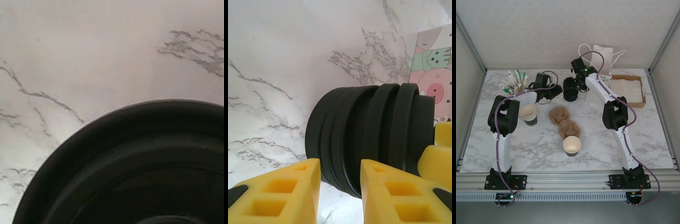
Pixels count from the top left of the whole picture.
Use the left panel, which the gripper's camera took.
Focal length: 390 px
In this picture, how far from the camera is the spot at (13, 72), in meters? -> 0.198 meters
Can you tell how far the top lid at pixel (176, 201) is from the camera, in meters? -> 0.101 meters
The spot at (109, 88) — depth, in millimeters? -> 177 millimeters
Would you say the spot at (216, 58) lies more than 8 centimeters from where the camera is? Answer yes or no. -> yes
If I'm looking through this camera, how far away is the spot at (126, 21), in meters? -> 0.173 meters
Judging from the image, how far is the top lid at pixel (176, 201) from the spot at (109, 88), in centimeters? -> 8.5 centimeters
